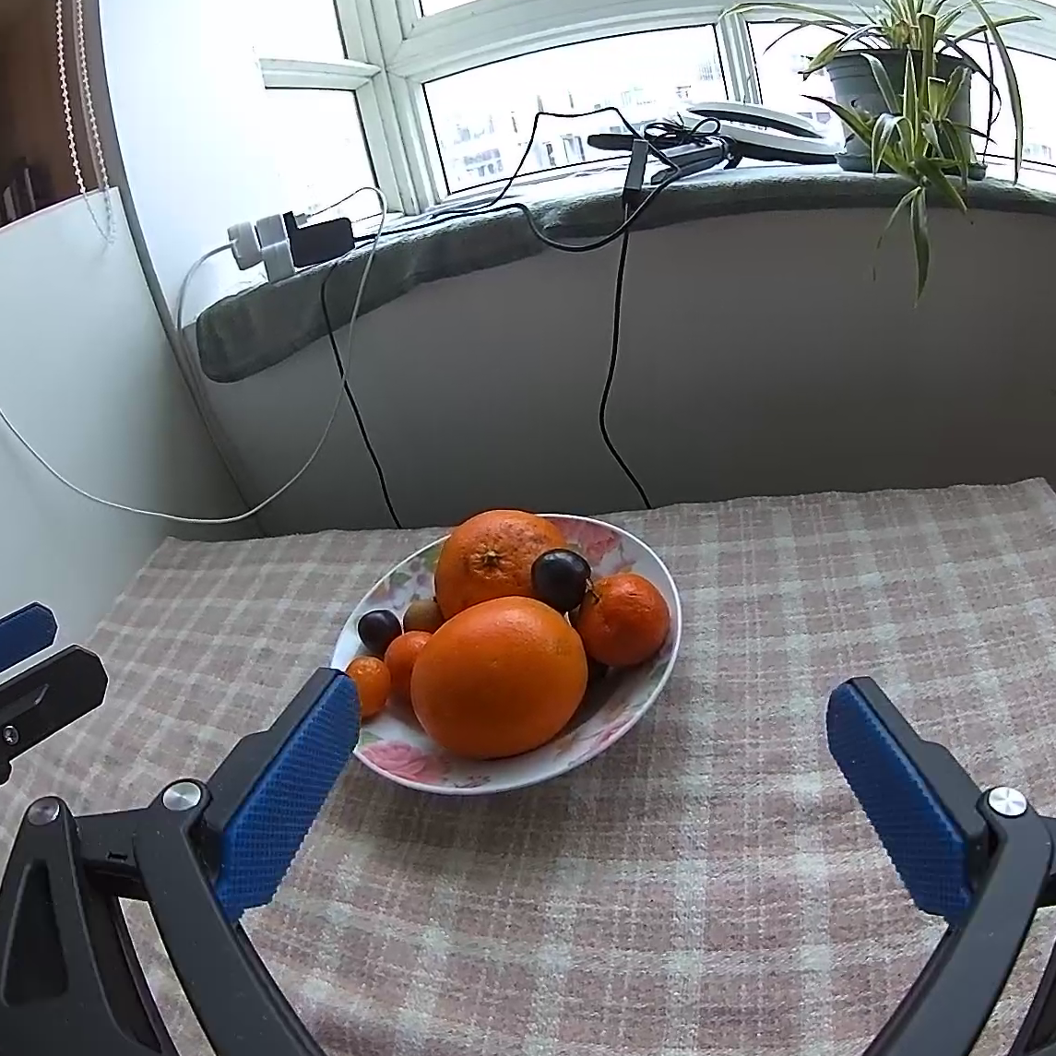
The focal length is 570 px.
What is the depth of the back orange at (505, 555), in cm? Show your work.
Physical size ~ 6.8 cm
Endpoints: (434, 573), (566, 540)
Size in pixels = sqrt((566 - 434)**2 + (573 - 540)**2) = 136 px
Depth = focal length * physical size / size in pixels = 570 * 6.8 / 136 = 28.5 cm
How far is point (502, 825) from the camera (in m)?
0.22
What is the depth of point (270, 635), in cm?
34.4
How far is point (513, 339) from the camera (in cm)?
45.4
